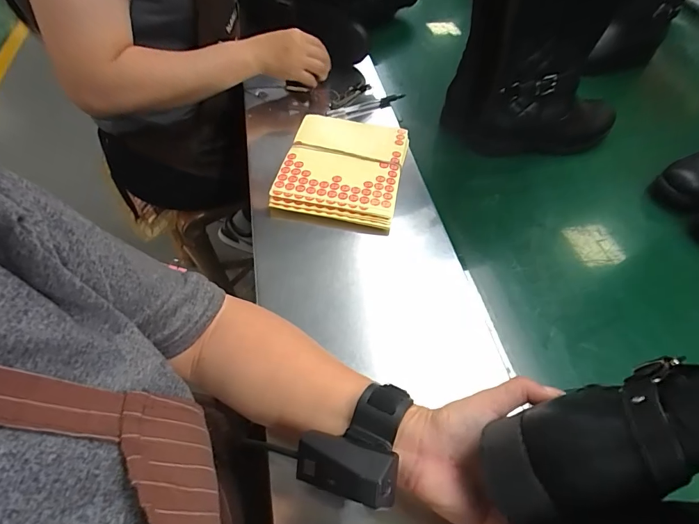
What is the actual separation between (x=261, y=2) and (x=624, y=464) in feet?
2.831

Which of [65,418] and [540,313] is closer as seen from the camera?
[65,418]

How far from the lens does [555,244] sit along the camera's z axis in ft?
1.729

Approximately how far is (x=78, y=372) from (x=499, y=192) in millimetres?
669

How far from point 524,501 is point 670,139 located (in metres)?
1.709

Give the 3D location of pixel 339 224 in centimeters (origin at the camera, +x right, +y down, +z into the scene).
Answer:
(-1.2, -4.8, 49.8)

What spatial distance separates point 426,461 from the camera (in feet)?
0.879

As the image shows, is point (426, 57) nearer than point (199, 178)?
No

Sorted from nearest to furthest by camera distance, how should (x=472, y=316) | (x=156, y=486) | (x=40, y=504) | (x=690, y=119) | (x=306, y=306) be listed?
(x=40, y=504) → (x=156, y=486) → (x=306, y=306) → (x=472, y=316) → (x=690, y=119)

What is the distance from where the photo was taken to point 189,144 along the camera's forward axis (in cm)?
69.7

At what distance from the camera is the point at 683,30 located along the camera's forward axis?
1.108 m

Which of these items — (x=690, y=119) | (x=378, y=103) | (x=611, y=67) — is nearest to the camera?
(x=378, y=103)

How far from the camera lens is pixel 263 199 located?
1.009 metres

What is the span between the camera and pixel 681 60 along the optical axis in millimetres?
1179

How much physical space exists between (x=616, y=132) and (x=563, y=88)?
3.804 feet

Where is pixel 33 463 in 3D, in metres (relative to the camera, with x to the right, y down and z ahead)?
(-0.131, 0.084, 0.160)

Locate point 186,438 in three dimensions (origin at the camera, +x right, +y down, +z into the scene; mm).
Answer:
(-99, 107, 234)

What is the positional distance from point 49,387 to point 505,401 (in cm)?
27.6

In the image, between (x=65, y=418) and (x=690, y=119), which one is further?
(x=690, y=119)

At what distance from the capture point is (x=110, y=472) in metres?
0.187

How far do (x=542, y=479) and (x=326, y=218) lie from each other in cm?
35.8

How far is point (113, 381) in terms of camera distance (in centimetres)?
21.6

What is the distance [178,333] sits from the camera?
1.016ft
